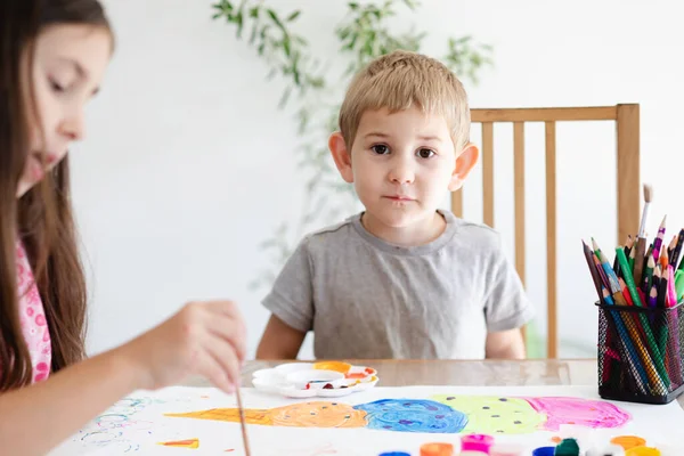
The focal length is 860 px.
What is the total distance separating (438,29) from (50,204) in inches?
78.6

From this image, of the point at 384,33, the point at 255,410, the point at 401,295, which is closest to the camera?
the point at 255,410

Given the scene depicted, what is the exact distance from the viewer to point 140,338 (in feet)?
2.24

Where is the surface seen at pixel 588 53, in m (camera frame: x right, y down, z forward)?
(0.73, -0.52, 2.54)

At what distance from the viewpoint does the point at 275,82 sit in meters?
2.67

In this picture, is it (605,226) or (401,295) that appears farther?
(605,226)

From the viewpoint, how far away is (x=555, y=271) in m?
1.52

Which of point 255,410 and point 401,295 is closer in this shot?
point 255,410

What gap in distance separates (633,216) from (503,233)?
46.5 inches

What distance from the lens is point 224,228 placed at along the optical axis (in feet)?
9.03

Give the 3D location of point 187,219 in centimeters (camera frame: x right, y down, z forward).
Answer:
(-50, -3, 276)

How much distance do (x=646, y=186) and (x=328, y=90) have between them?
1.80m

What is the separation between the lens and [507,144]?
2.57 metres

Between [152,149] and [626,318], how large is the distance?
6.73 feet

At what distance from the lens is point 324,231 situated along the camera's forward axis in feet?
4.48

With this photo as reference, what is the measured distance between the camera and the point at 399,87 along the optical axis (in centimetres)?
120

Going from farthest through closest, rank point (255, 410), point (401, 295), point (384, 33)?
point (384, 33) > point (401, 295) > point (255, 410)

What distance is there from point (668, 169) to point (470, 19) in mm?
733

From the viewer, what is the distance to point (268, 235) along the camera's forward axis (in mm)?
2736

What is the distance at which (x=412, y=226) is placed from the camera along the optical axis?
52.2 inches

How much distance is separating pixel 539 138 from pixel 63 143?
2080 mm

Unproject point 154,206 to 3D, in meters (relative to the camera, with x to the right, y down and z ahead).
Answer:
(-0.60, -0.07, 2.76)

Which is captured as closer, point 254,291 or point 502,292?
point 502,292
